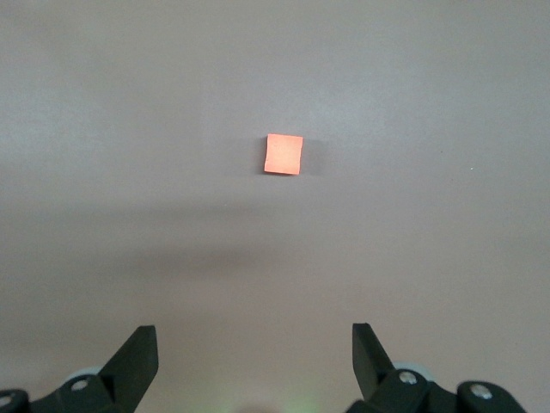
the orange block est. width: 6.2 centimeters.
